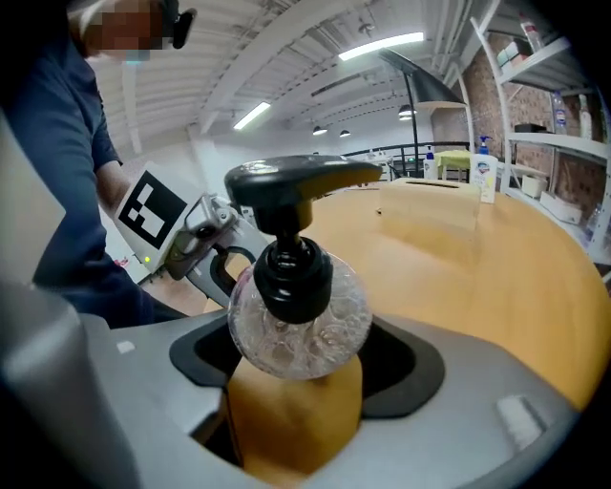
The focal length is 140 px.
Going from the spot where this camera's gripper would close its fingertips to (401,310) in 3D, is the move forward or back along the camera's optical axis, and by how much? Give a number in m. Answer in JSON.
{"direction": "forward", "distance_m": 0.035}

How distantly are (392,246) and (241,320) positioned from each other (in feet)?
0.88

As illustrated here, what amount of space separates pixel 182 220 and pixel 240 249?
6.2 cm

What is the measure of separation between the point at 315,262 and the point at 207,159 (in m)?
4.27

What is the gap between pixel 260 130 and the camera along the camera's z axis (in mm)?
3689

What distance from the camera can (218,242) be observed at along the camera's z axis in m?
0.14

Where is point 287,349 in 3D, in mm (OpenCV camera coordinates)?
(-9, 61, 70)

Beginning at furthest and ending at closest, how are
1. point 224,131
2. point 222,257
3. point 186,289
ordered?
point 224,131 > point 186,289 > point 222,257

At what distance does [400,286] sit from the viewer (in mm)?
171

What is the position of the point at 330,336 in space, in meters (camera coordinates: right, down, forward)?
(0.016, 0.055, 0.073)

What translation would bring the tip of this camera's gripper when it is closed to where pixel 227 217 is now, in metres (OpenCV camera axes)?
(-0.066, -0.075, 0.023)

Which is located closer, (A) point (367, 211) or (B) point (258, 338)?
(B) point (258, 338)

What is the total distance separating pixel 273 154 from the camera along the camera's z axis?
4135mm

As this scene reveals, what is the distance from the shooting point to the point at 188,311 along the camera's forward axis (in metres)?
1.37

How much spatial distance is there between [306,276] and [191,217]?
0.366ft

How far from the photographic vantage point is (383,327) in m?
0.07

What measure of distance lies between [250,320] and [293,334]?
26mm

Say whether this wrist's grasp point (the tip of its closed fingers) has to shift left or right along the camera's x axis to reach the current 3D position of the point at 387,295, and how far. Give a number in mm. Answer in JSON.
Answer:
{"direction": "right", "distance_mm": 117}

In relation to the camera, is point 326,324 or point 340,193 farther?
point 340,193

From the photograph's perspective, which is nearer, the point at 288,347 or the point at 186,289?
the point at 288,347

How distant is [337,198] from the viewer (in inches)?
24.82

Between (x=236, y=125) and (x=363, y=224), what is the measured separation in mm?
3775

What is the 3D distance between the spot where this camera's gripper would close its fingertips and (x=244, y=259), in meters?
0.29

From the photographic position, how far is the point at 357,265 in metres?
0.23

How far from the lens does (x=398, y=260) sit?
21.3 cm

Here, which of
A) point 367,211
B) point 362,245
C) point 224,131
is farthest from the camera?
point 224,131

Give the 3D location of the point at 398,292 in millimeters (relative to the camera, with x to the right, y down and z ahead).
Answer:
(126, 70, 164)
